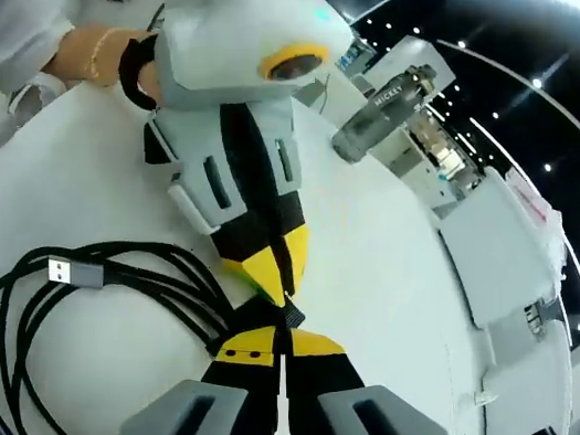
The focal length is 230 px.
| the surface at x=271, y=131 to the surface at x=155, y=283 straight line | 11.0 cm |
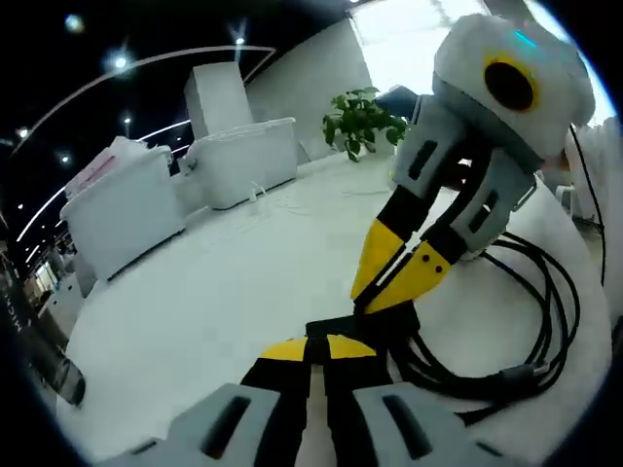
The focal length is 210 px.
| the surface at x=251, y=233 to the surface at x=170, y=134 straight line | 561.6 cm |
